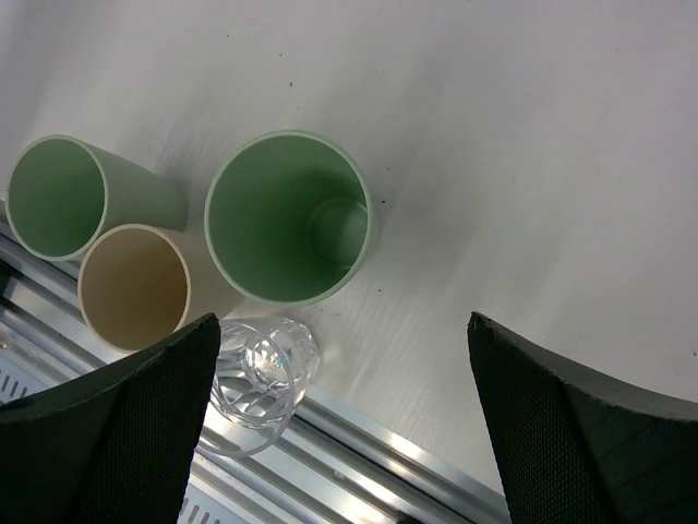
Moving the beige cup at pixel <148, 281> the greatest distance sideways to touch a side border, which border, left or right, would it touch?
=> Right.
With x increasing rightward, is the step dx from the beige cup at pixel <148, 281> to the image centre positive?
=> Yes.
